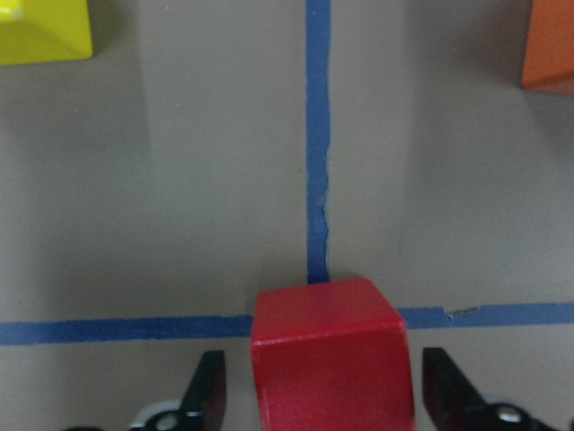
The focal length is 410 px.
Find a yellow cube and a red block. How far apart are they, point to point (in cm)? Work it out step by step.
Yellow cube: at (40, 30), depth: about 14.5 cm
Red block: at (329, 349), depth: about 14.7 cm
Offset across the image: about 15.1 cm
Depth offset = 14.7 - 14.5 = 0.2 cm
Straight-line distance = sqrt(offset across the image^2 + depth offset^2) = sqrt(15.1^2 + 0.2^2) = 15.1 cm
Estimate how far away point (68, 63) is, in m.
0.178
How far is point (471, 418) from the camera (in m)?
0.113
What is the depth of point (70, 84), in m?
0.180
